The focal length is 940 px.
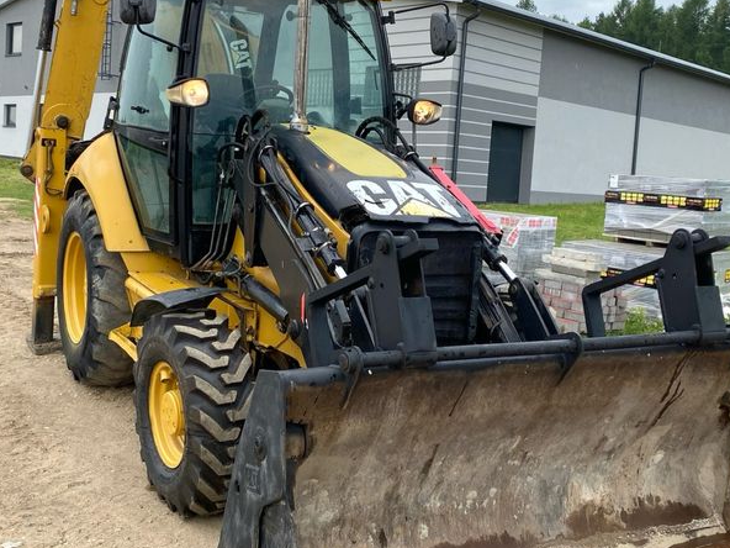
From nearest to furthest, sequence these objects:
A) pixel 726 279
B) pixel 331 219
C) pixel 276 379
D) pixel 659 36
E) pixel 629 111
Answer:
1. pixel 276 379
2. pixel 331 219
3. pixel 726 279
4. pixel 629 111
5. pixel 659 36

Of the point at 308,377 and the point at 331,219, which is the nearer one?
the point at 308,377

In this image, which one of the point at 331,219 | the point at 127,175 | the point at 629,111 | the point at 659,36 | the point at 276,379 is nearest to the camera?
the point at 276,379

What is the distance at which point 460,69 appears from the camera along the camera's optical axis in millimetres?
19460

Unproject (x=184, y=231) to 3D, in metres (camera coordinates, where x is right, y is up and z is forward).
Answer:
(-1.00, 0.24, 5.16)

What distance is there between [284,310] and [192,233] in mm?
1157

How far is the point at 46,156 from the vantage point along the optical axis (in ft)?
22.9

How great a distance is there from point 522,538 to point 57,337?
184 inches

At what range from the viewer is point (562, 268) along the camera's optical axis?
9.50m

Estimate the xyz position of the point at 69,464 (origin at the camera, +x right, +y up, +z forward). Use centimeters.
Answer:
(-157, -101, 496)

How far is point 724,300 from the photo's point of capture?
896cm

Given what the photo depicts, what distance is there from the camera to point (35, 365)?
6.69 meters

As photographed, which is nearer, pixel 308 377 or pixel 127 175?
pixel 308 377

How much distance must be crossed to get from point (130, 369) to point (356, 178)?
247 cm

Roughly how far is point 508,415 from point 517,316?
945 mm

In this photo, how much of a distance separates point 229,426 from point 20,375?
305 centimetres

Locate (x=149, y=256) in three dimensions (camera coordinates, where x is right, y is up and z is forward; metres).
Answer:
(-1.31, 0.11, 5.70)

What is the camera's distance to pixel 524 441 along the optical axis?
3.82 meters

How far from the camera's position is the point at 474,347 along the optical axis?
3466 mm

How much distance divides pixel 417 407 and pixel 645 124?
80.3ft

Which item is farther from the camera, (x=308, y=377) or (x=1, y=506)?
(x=1, y=506)

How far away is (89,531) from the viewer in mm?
4188

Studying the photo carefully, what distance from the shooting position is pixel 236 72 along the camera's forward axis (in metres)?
5.05
